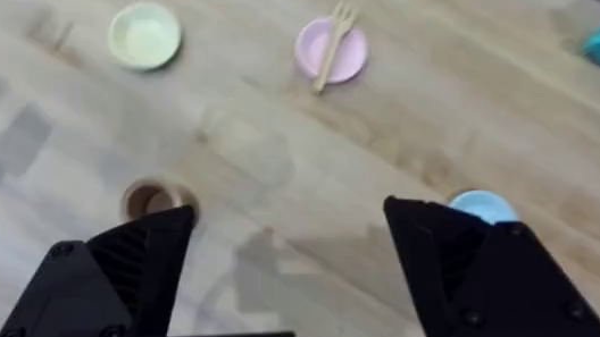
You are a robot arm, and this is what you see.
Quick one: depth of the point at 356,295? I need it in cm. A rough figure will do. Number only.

44

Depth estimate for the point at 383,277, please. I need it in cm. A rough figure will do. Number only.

44

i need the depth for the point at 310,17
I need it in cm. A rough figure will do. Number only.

49

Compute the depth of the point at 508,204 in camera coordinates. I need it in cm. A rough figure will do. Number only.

46

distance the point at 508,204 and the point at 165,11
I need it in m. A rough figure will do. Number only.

0.44

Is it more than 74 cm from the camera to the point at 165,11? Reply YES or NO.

NO

